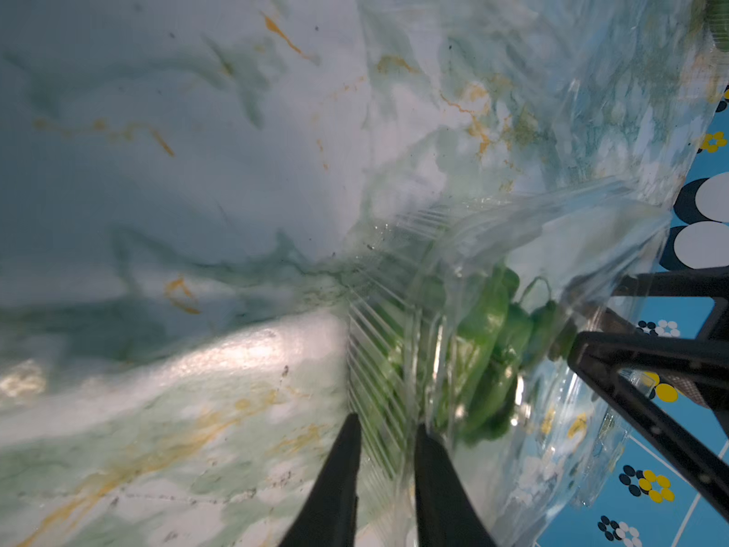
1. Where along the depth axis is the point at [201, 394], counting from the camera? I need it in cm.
10.6 cm
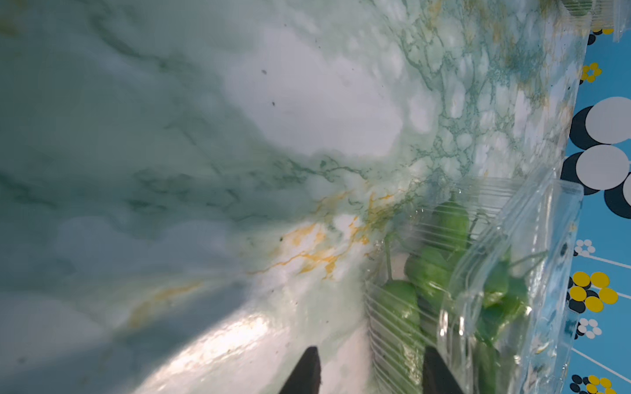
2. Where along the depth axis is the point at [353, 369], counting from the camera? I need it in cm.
15.6 cm
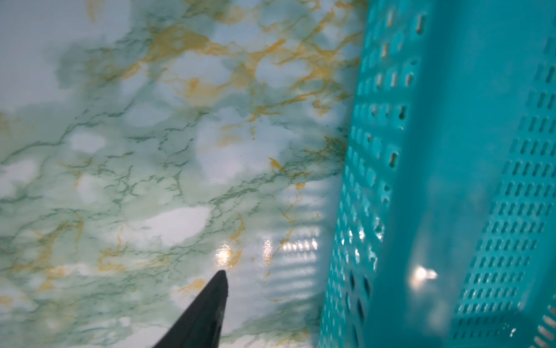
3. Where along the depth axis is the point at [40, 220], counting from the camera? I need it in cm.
12.4 cm
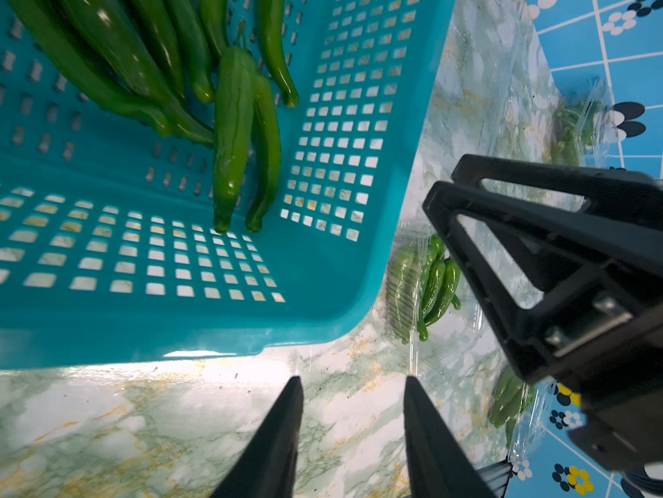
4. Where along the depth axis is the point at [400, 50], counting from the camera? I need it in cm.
17.7 cm
